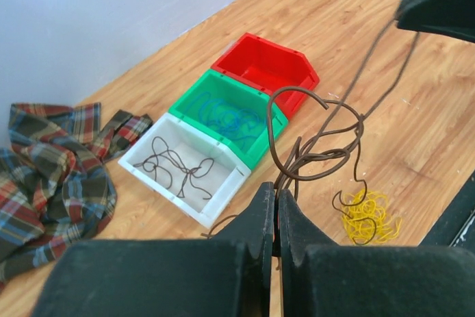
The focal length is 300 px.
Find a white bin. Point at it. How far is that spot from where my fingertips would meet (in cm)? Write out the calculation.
Where the fingertips would meet: pixel (276, 192), depth: about 14.9 cm
White bin: pixel (195, 146), depth: about 54.4 cm
Ahead = object depth - fingertip depth = 54.4 - 14.9 = 39.5 cm
Right of the fingertips: about -15.2 cm
Down from the fingertips: about -3.6 cm
Straight-line distance = sqrt(ahead^2 + right^2 + down^2) = sqrt(39.5^2 + (-15.2)^2 + (-3.6)^2) = 42.5 cm
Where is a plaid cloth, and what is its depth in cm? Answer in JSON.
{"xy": [48, 187], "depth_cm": 51.6}
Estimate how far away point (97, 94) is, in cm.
66.4
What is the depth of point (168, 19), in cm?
69.2
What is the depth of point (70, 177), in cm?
52.8
